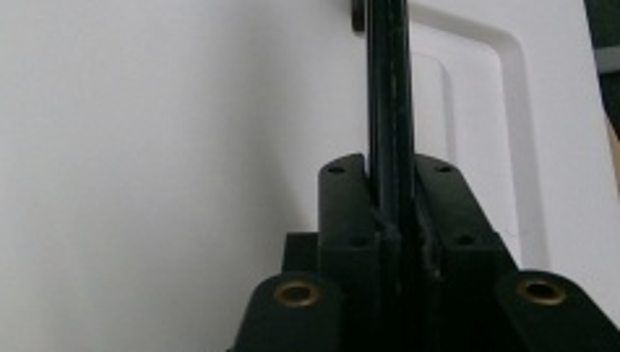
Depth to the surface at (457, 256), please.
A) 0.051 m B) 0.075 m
B) 0.075 m
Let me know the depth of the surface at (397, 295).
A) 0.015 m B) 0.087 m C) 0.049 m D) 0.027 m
B) 0.087 m
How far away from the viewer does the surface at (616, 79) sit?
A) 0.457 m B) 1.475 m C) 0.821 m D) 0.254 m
B) 1.475 m
